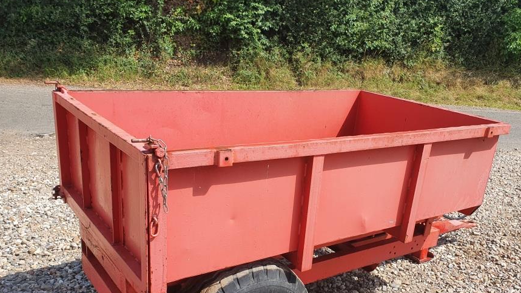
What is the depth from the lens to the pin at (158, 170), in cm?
149.1
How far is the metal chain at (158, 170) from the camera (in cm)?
149.1
